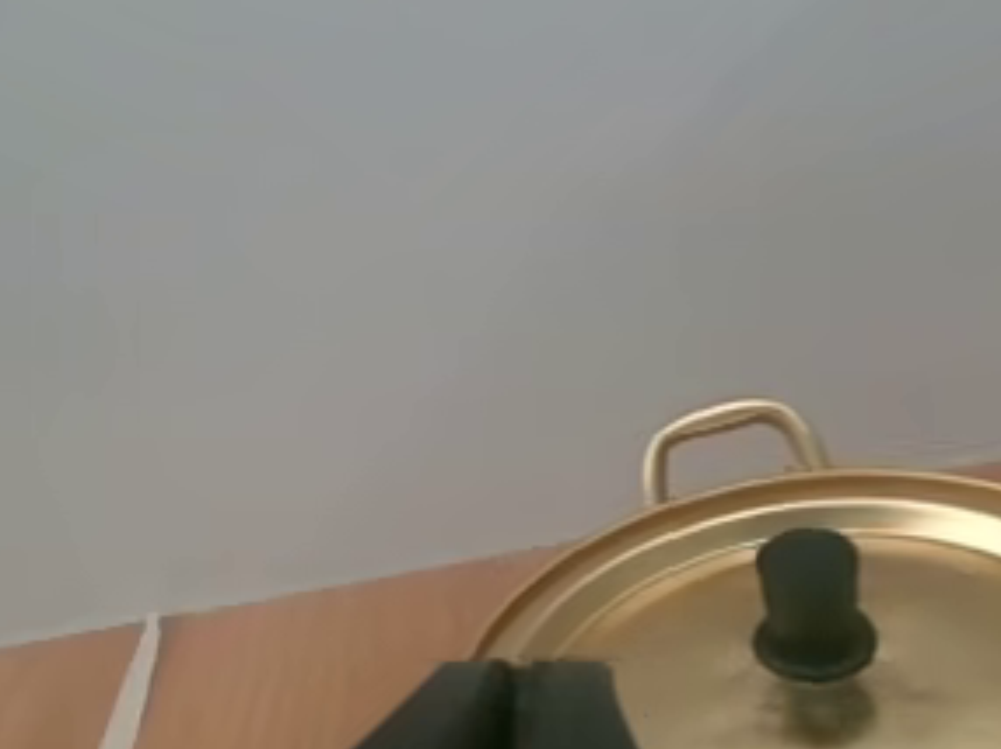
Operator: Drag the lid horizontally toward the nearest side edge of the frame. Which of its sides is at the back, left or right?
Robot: Left.
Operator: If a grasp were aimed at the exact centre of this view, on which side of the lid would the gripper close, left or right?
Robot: Left.
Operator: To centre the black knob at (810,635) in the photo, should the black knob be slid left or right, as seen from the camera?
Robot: Left.
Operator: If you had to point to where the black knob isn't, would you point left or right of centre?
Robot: Left.
